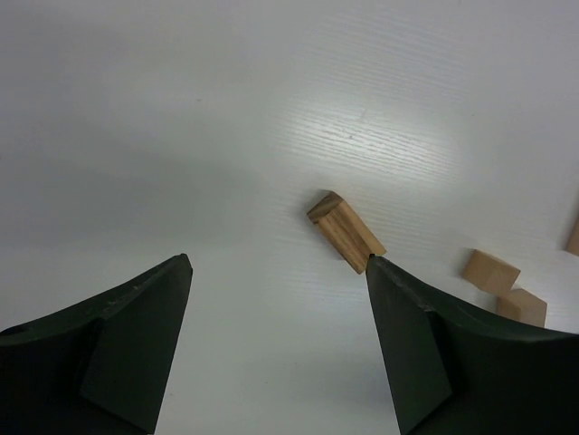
> Of the spot at pixel (70, 338) and the spot at pixel (215, 114), which sits deeper in the scene?
[A] the spot at pixel (70, 338) [B] the spot at pixel (215, 114)
[B] the spot at pixel (215, 114)
> Guess how far the spot at pixel (174, 50) is from the lens.
[A] 50 cm [B] 24 cm
[B] 24 cm
> Does the gap between the lens and the spot at pixel (67, 94) exceed 50 cm?
[A] No [B] Yes
[A] No
> How far is the spot at pixel (67, 94) from the spot at pixel (431, 26)?
[A] 54 cm [B] 13 cm [C] 110 cm [D] 27 cm
[D] 27 cm
> From where the camera stands, is the spot at pixel (70, 106) or the spot at pixel (320, 385) closer?
[A] the spot at pixel (70, 106) [B] the spot at pixel (320, 385)
[A] the spot at pixel (70, 106)
> If I drew a straight line from the spot at pixel (215, 114) to the spot at pixel (174, 50), how long would it be?
[A] 5 cm [B] 10 cm
[A] 5 cm
